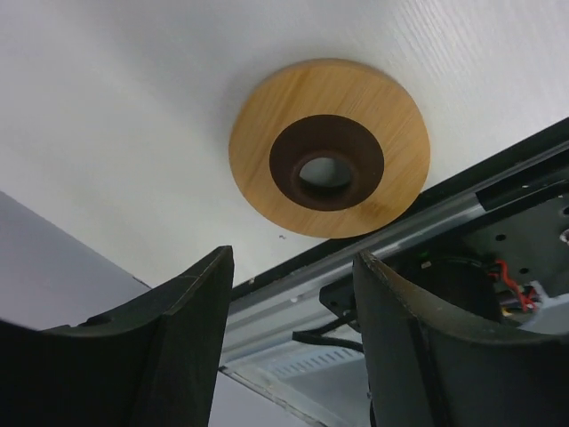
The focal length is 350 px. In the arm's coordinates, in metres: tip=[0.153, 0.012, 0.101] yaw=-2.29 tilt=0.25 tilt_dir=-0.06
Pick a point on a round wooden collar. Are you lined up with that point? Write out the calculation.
Round wooden collar: at (336, 108)
Spot straight below the gripper: (313, 161)
Error right in the image ≈ 0.013 m
Error up in the image ≈ 0.035 m
Image right, in the arm's axes = (cos(yaw), sin(yaw)) = (cos(-2.29), sin(-2.29)) = (-0.659, -0.752)
Image up, in the arm's axes = (-sin(yaw), cos(yaw)) = (0.752, -0.659)
Move = error right × image right + error up × image up = 0.013 × (-0.659, -0.752) + 0.035 × (0.752, -0.659) = (0.018, -0.033) m
Target = tip + move = (0.153, 0.012) + (0.018, -0.033) = (0.171, -0.021) m
Distance to move = √(0.018² + (-0.033)²) = 0.038 m
Lined up (within 0.02 m)? 0.038 ≥ 0.02, so no
